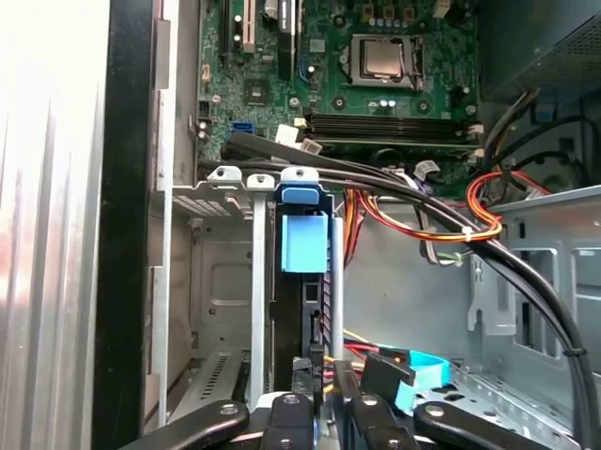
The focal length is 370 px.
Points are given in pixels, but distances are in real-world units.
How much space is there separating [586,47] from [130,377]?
1.106ft

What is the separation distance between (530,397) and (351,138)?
235mm

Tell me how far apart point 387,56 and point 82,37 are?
0.889ft

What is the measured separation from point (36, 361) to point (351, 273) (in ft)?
0.902

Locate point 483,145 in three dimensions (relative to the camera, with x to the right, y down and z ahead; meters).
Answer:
(0.164, -0.076, 0.332)

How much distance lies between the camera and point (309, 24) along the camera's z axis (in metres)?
0.322

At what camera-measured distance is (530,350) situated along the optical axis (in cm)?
25.8

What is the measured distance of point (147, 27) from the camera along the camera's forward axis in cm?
15.3

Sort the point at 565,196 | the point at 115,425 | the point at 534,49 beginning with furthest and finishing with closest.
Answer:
1. the point at 534,49
2. the point at 565,196
3. the point at 115,425

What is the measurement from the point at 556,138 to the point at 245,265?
1.009ft

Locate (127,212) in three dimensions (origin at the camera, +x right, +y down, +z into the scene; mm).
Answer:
(-69, -7, 148)

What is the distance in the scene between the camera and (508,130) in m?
0.328

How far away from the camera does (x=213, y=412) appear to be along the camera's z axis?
0.100 metres

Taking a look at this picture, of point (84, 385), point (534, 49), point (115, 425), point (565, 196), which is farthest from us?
point (84, 385)

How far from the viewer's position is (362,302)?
32.8 centimetres

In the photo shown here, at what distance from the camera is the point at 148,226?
0.150 meters

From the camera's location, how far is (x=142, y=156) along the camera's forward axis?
5.87 inches

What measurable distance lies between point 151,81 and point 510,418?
0.269 m

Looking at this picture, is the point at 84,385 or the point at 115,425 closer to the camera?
the point at 115,425

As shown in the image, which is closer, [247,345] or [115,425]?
[115,425]

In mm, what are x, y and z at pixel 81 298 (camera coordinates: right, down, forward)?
(-186, 58, 311)

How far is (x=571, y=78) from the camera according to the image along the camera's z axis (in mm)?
297

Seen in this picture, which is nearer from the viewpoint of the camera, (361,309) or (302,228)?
(302,228)
